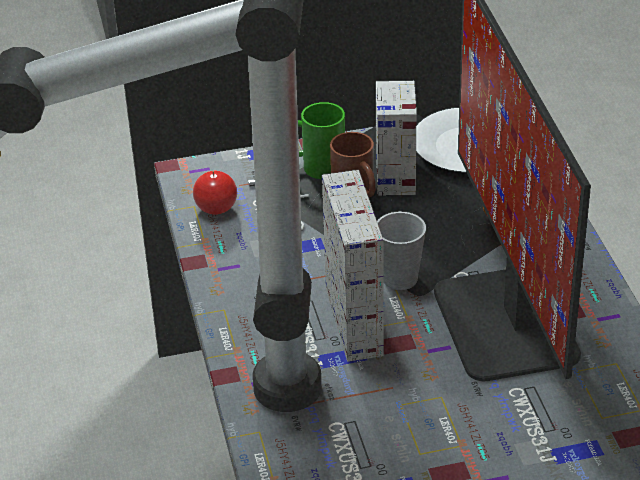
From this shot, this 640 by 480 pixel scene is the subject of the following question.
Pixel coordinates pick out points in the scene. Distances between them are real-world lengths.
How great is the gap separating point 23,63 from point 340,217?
51.3 cm

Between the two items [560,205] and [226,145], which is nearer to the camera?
[560,205]

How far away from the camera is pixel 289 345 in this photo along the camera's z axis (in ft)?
7.053

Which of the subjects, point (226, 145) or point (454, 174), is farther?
point (226, 145)

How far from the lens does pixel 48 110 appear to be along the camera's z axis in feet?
13.516

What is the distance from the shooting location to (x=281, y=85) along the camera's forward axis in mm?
1885

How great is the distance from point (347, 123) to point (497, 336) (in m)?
0.922

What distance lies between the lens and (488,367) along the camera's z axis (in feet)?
7.381

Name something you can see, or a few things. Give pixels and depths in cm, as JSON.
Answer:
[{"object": "cup", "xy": [401, 248], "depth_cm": 233.3}, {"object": "box", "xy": [396, 137], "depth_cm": 250.6}]

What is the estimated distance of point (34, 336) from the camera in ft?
11.317

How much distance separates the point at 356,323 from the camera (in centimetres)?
223.7

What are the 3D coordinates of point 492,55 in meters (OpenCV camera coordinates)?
(0.235, -0.251, 2.160)

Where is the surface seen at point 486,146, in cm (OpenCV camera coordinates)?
(23.8, -13.3, 226.6)

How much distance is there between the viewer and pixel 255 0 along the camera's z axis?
1819 millimetres

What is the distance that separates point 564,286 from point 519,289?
0.262 metres

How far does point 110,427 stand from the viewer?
3.231 meters

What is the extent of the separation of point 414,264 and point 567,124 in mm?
1740

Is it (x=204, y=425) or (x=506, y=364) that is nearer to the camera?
(x=506, y=364)
